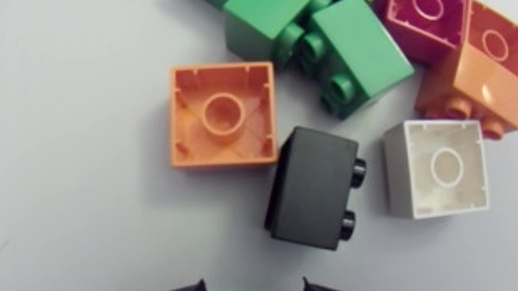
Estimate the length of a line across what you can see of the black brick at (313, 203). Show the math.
Real size ≈ 3.1 cm
Endpoints: (305, 244), (328, 133)
Size in the image = √((328 - 305)² + (244 - 133)²) = 113 px
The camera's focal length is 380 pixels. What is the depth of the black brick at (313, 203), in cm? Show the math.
Distance = focal length × real size / size in the image = 380 × 3.1 / 113 = 10.4 cm
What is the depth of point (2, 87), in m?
0.13
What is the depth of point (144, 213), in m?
0.13
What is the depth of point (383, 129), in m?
0.14
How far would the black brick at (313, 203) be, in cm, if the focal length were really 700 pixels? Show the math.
Distance = focal length × real size / size in the image = 700 × 3.1 / 113 = 19.2 cm
